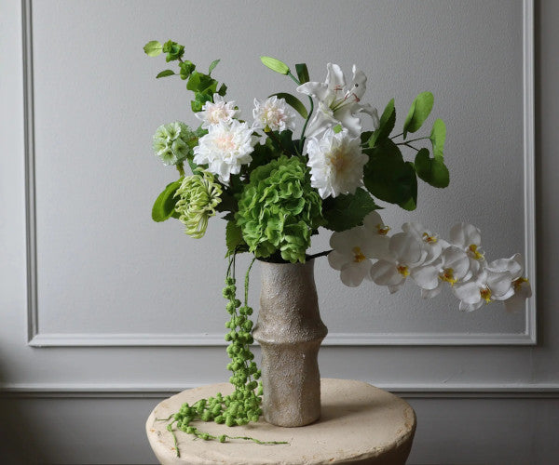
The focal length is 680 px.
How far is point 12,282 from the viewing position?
6.48ft

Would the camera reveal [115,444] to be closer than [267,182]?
No

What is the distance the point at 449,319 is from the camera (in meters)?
1.91

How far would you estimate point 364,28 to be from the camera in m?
1.87

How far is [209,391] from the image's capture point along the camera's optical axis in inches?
61.8

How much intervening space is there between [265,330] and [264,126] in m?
0.40

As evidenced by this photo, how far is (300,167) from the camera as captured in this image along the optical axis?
1200 mm

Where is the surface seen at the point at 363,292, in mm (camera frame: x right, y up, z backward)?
(238, -170, -1916)

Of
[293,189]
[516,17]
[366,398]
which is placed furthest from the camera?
[516,17]

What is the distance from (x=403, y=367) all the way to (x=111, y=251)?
90cm

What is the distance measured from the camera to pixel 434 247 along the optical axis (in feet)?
4.33

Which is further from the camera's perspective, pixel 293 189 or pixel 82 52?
pixel 82 52

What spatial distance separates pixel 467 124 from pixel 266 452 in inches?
42.9

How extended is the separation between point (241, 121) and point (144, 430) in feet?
3.54

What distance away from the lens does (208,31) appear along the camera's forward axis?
189cm

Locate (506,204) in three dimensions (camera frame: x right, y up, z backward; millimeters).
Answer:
(631, 79, -1886)

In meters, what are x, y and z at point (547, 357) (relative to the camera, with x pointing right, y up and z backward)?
(0.75, -0.35, -1.91)

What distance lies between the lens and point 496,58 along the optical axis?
1.86 m

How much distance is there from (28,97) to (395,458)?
1395 millimetres

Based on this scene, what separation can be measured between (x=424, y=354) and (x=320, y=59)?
2.89ft

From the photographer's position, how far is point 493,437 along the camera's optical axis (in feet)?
6.34

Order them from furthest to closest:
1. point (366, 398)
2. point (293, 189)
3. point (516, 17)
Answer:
point (516, 17) → point (366, 398) → point (293, 189)

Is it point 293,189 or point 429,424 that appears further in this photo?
point 429,424
